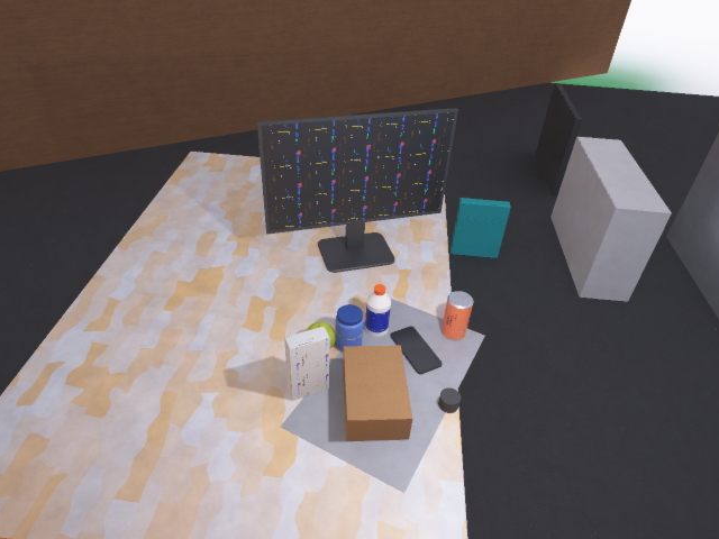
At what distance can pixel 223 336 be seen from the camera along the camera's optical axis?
4.446 ft

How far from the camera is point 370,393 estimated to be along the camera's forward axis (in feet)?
3.73

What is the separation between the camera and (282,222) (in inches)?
59.39

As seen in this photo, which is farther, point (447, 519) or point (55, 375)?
point (55, 375)

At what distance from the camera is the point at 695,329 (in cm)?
247.8

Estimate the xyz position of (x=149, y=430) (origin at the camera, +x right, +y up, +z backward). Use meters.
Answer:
(-0.452, -0.347, -1.131)

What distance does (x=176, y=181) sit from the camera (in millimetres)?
1957

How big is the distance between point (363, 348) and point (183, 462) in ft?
1.49

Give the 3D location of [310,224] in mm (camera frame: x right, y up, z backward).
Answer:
(-144, 134, -1538)

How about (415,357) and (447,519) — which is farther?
(415,357)

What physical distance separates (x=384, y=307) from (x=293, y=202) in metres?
0.41

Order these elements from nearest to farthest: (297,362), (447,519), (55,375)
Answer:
(447,519)
(297,362)
(55,375)

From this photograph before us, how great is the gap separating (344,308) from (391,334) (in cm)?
16.4

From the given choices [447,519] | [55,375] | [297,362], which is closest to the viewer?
[447,519]

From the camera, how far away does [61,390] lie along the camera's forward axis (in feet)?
3.95

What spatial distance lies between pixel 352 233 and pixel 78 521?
1.00m

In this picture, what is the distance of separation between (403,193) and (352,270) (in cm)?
27.8

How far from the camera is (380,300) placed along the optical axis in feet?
4.30

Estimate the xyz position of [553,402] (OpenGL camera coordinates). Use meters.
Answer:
(0.787, -0.540, -2.107)

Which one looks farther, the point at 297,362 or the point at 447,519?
the point at 297,362

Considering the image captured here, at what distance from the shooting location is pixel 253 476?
3.473 ft

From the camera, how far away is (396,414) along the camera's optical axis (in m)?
1.10

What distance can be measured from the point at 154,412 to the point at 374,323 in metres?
0.56
